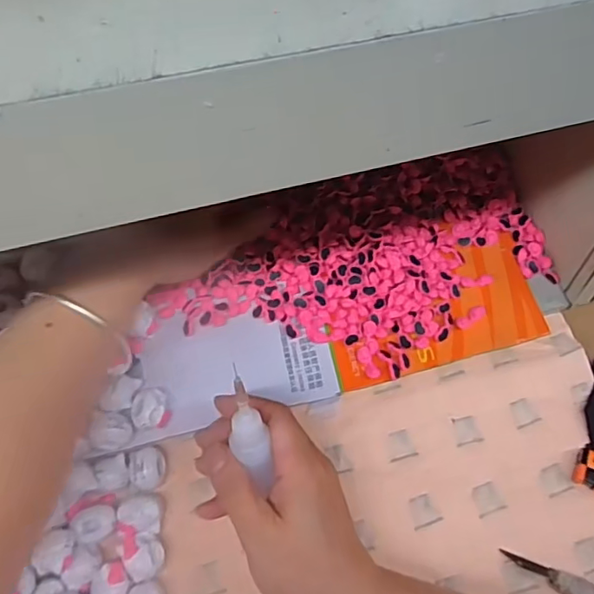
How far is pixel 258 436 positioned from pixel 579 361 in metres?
0.23

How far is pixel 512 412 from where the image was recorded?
37.6cm

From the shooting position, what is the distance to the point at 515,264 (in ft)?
1.34

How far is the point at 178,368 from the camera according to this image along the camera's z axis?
1.309ft

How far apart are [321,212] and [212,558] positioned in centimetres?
24.5

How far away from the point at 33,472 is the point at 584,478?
31.4cm

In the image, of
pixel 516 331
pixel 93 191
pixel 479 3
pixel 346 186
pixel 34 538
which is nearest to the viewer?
pixel 479 3

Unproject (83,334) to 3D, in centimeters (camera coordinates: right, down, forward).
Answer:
(-11.2, 1.8, 31.4)

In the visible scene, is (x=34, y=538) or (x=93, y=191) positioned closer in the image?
(x=93, y=191)

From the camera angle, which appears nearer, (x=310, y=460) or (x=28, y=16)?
(x=28, y=16)

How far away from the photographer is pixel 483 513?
1.149 feet

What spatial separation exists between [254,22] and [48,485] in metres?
0.24

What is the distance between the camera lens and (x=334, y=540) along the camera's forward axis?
0.974 feet

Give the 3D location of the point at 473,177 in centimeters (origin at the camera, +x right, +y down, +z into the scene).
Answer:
(14.4, -9.7, 42.8)

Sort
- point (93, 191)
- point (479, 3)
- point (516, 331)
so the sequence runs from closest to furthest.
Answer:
point (479, 3), point (93, 191), point (516, 331)

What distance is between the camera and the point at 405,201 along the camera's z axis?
43.5 cm

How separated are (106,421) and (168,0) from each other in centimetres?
26.4

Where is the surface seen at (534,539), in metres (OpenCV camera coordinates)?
(0.148, 0.149, 0.342)

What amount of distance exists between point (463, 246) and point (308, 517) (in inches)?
9.10

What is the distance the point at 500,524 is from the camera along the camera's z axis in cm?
34.7

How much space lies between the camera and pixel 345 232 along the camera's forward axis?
0.42 m

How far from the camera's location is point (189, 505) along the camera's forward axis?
36.1 cm

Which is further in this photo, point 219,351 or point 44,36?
point 219,351
